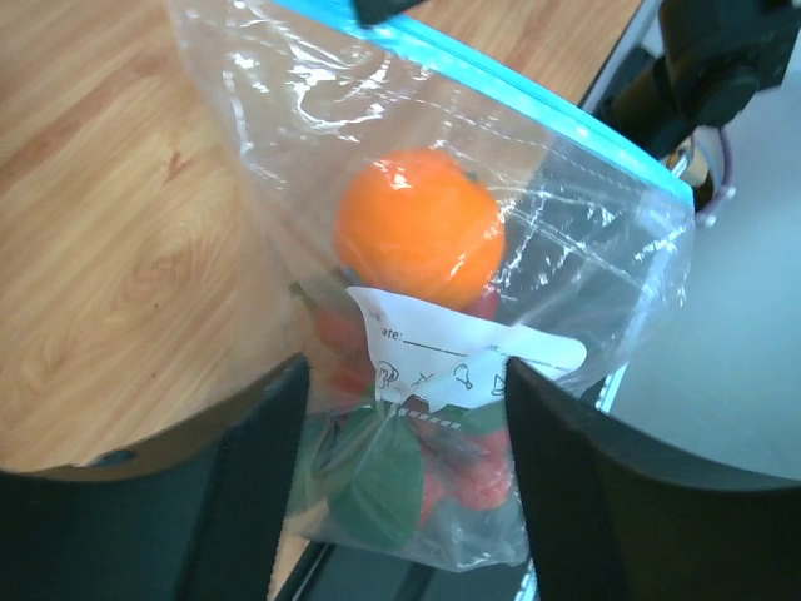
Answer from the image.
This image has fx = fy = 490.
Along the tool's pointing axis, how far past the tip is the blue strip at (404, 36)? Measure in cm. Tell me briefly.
The axial distance from the jaws to the blue strip at (404, 36) is 10.0 cm.

